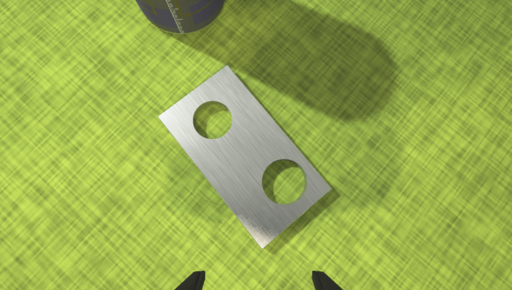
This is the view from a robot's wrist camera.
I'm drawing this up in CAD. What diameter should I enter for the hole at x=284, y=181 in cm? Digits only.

3.1

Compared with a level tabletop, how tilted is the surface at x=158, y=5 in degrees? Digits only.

90

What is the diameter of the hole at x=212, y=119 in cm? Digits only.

2.7

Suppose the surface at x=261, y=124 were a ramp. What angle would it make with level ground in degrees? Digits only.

0

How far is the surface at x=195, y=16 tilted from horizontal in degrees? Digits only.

90

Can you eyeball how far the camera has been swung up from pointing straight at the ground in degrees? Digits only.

9

